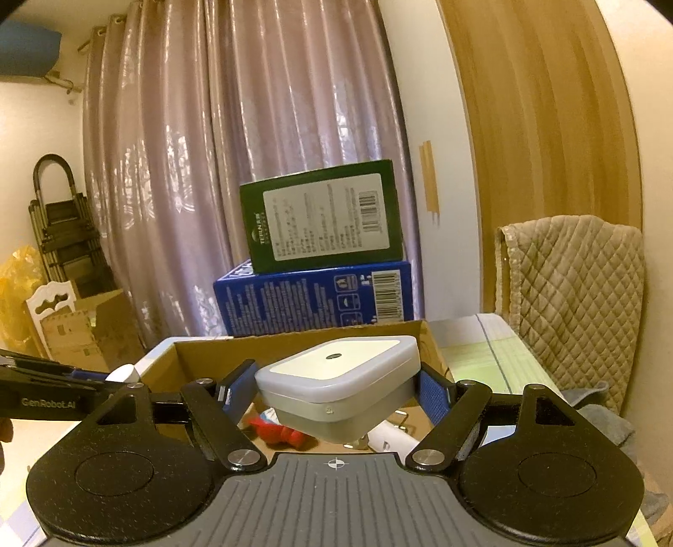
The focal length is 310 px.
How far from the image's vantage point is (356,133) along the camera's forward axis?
1.244m

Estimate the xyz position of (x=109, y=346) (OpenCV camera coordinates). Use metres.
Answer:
(-0.869, 0.215, 0.969)

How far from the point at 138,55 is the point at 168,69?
0.334 meters

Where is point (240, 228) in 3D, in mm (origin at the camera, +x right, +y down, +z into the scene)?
(-431, -283, 1369)

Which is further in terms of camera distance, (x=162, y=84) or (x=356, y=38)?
(x=162, y=84)

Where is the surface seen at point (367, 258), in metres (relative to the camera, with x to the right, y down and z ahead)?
(0.040, -0.039, 0.392)

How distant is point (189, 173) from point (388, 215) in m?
1.376

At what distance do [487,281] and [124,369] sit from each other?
617 millimetres

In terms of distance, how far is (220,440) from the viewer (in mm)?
61

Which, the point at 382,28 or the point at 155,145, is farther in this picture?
the point at 155,145

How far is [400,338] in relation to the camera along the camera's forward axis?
0.127 metres

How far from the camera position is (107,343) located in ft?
3.157

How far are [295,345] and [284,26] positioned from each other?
5.021 feet

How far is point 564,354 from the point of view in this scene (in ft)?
1.758

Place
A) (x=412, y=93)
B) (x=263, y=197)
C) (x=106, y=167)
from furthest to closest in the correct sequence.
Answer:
(x=106, y=167)
(x=412, y=93)
(x=263, y=197)

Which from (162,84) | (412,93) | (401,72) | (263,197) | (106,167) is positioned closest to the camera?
(263,197)

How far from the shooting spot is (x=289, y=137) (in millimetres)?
1294

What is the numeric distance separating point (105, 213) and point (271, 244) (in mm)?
1769

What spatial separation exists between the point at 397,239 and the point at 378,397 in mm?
298

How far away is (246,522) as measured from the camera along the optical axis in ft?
0.128

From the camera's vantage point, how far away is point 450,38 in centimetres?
44.2

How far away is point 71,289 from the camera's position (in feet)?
3.831

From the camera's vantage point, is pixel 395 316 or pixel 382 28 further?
pixel 382 28
